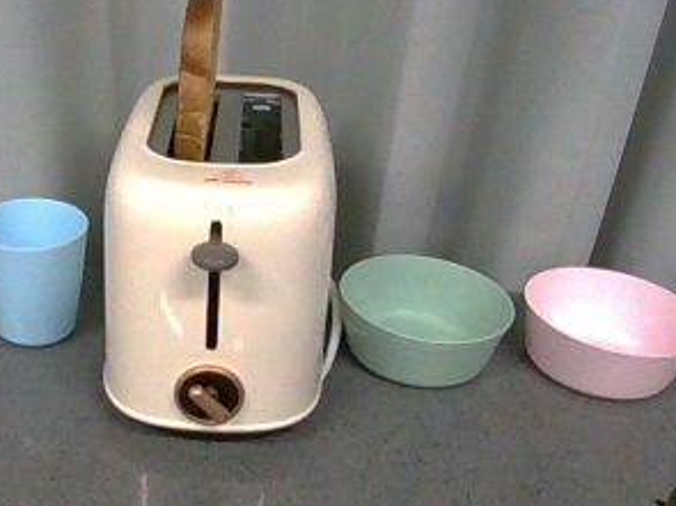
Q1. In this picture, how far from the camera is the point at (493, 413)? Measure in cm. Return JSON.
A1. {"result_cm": 61.0}

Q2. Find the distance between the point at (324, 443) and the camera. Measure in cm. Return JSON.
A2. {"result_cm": 56.0}

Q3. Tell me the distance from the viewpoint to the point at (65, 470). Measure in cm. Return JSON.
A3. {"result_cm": 50.3}

